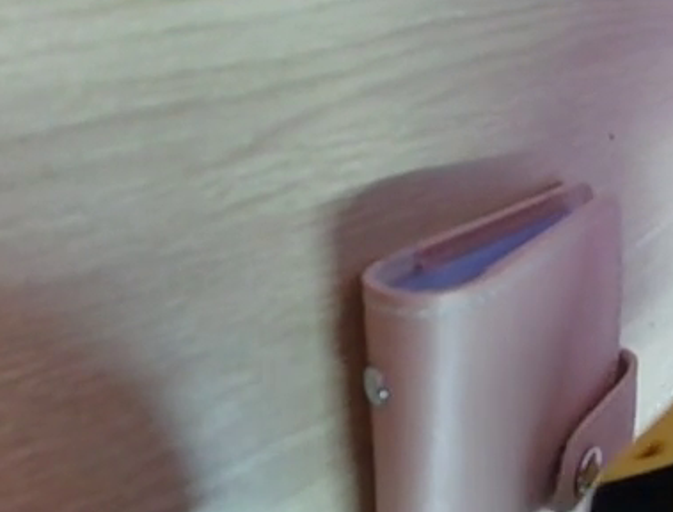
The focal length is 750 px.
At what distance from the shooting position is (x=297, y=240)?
10.9 cm

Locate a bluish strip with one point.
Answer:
(480, 246)

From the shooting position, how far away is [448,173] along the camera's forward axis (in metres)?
0.13

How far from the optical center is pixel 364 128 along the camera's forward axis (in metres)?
0.12

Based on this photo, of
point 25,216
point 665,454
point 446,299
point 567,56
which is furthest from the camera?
point 567,56

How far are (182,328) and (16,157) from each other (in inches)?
1.26

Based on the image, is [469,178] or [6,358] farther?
[469,178]

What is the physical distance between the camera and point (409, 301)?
0.344 feet

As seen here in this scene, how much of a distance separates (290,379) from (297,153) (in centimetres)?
3.3

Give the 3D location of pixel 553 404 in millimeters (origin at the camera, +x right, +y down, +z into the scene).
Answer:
(41, 28, 133)

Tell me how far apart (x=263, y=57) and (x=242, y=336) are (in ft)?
0.13

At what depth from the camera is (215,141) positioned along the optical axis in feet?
0.32

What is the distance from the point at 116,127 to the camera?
8.7 centimetres

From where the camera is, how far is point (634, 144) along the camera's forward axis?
0.18m

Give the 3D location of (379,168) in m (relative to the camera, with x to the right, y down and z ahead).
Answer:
(0.007, -0.014, 0.119)

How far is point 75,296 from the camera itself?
86 mm

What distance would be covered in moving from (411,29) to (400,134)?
18 mm

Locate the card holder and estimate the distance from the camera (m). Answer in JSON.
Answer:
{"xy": [489, 377], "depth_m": 0.114}

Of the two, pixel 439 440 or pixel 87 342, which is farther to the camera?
pixel 439 440
